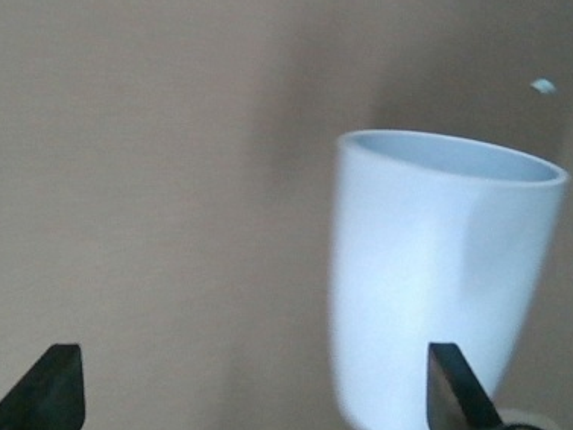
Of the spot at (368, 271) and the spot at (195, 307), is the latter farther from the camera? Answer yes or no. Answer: Yes
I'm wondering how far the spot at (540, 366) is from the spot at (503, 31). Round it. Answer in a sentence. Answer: I'd say 0.14m.
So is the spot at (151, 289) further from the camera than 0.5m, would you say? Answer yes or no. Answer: No
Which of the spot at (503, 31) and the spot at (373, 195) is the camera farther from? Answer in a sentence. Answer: That would be the spot at (503, 31).
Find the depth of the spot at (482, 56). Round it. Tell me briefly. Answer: About 0.23m.
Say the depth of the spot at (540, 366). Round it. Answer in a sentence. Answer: The camera is 0.26m from the spot at (540, 366).
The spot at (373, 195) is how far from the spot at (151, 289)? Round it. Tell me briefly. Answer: Roughly 0.11m.
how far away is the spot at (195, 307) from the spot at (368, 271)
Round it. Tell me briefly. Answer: Somewhere around 0.09m.
